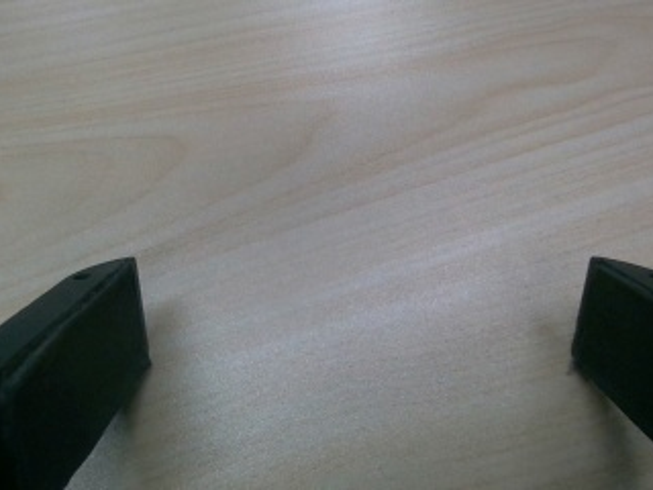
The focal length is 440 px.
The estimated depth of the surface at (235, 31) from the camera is 0.14m.
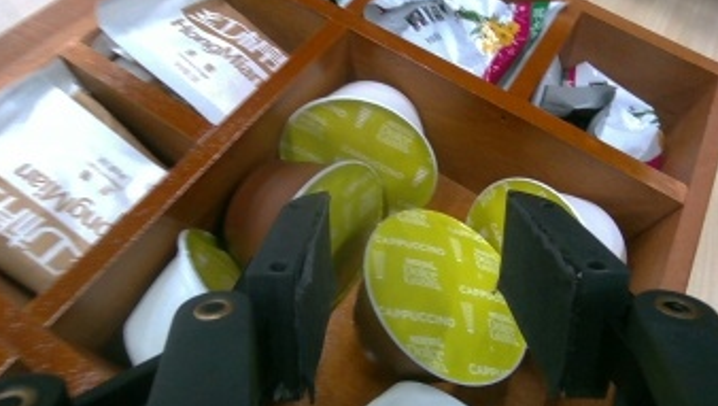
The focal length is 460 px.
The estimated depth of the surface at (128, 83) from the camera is 0.14m.
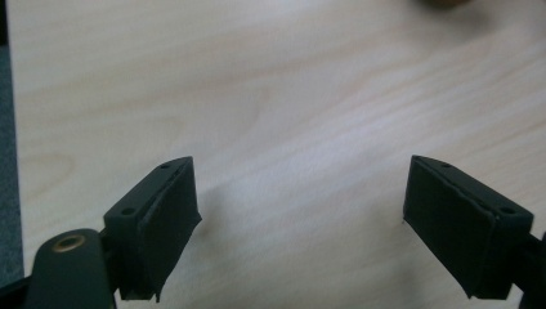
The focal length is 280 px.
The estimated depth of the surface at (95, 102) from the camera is 0.13m.
